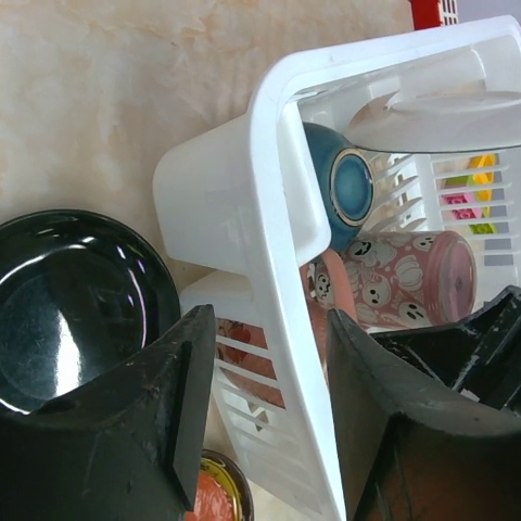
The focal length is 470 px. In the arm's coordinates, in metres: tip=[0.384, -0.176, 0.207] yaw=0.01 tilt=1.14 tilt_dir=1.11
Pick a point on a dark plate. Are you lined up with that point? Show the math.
Dark plate: pixel (56, 297)
Going straight down, the gripper lands at: (52, 307)
Error right in the image ≈ 0.003 m
Error up in the image ≈ 0.006 m
Image right, in the arm's axes = (cos(yaw), sin(yaw)) = (cos(0.01), sin(0.01)) = (1.000, 0.010)
Image up, in the arm's axes = (-sin(yaw), cos(yaw)) = (-0.010, 1.000)
Move = error right · image right + error up · image up = 0.003 · (1.000, 0.010) + 0.006 · (-0.010, 1.000) = (0.003, 0.006) m
Target = tip + move = (0.384, -0.176) + (0.003, 0.006) = (0.387, -0.170) m
Distance to move = √(0.003² + 0.006²) = 0.007 m
Lined up (within 0.02 m)? 0.007 < 0.02, so yes
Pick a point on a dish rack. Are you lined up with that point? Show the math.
Dish rack: pixel (241, 216)
Going straight down, the gripper lands at: (52, 307)
Error right in the image ≈ 0.043 m
Error up in the image ≈ 0.046 m
Image right, in the arm's axes = (cos(yaw), sin(yaw)) = (cos(0.01), sin(0.01)) = (1.000, 0.010)
Image up, in the arm's axes = (-sin(yaw), cos(yaw)) = (-0.010, 1.000)
Move = error right · image right + error up · image up = 0.043 · (1.000, 0.010) + 0.046 · (-0.010, 1.000) = (0.043, 0.046) m
Target = tip + move = (0.384, -0.176) + (0.043, 0.046) = (0.427, -0.130) m
Distance to move = √(0.043² + 0.046²) = 0.063 m
Lined up (within 0.02 m)? 0.063 ≥ 0.02, so no
